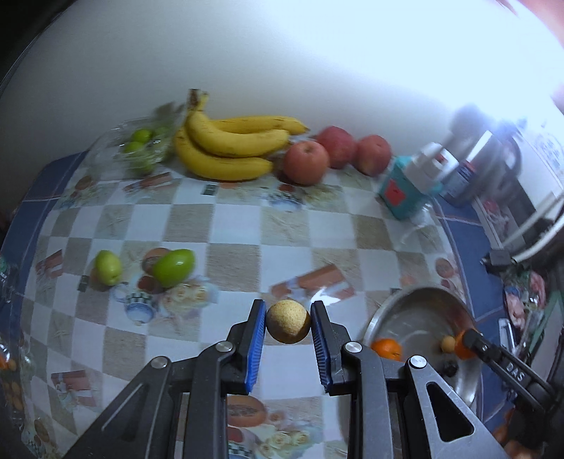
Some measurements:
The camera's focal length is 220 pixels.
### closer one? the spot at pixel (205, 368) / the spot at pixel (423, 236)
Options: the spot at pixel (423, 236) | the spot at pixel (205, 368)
the spot at pixel (205, 368)

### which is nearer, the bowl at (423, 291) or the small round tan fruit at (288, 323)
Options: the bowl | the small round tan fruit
the small round tan fruit

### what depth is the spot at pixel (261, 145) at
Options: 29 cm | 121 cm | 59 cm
29 cm

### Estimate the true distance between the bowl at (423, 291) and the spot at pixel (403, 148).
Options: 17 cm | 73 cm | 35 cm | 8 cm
35 cm

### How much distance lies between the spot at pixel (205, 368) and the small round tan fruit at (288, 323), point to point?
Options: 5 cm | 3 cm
5 cm

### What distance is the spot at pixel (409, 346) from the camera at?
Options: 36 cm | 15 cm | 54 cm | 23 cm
23 cm

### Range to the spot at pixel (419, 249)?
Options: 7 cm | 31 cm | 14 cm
31 cm

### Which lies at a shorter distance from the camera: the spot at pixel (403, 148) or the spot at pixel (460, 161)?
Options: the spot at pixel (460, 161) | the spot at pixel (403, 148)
the spot at pixel (460, 161)

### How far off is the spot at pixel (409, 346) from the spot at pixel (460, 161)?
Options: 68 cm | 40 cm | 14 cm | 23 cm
40 cm

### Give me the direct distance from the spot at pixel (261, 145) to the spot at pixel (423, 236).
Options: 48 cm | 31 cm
31 cm

